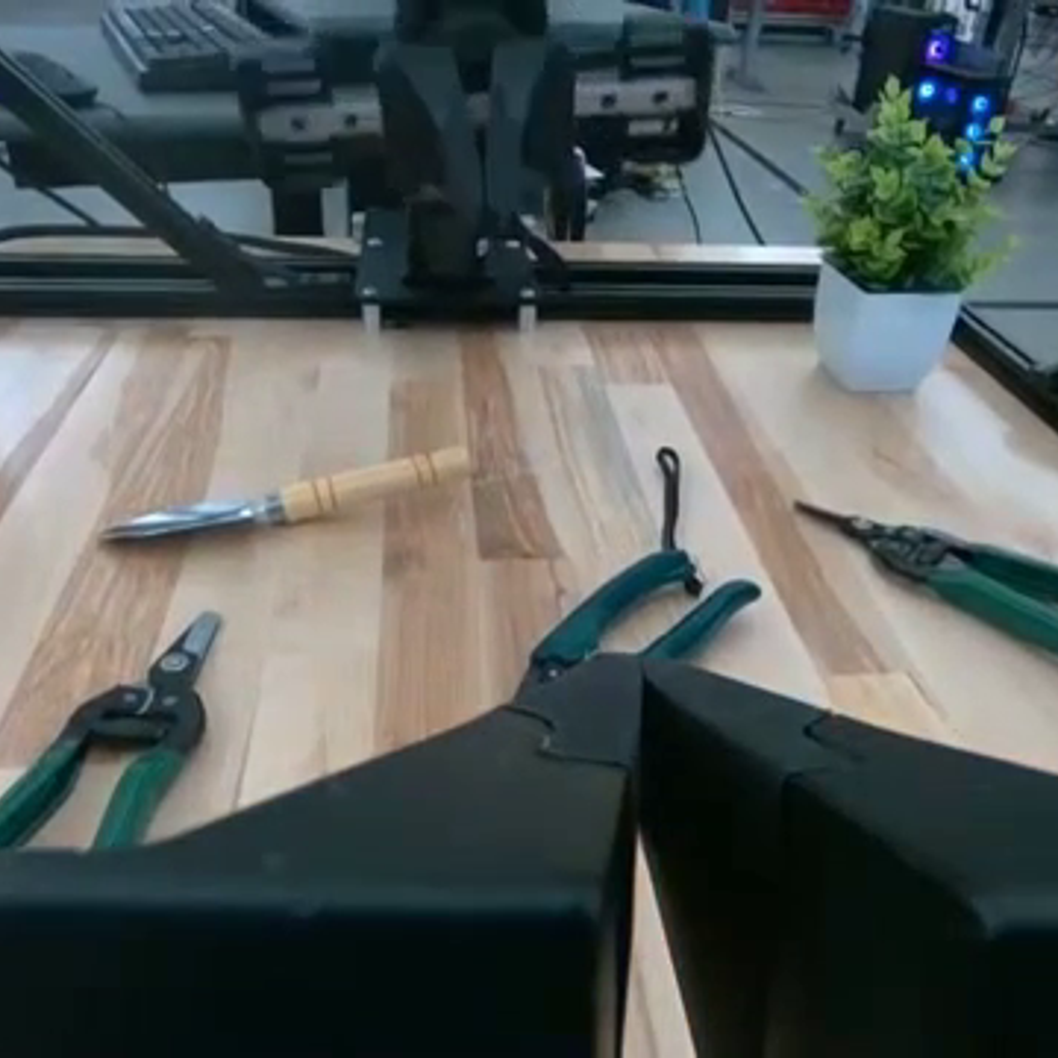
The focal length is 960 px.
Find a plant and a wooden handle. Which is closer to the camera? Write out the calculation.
Plant: pixel (906, 210), depth: about 53.6 cm
Wooden handle: pixel (345, 489), depth: about 45.3 cm
Comparison: 45.3 < 53.6
Closer to the camera: wooden handle
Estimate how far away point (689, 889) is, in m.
0.082
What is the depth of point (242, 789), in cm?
32.0
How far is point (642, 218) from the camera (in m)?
3.338
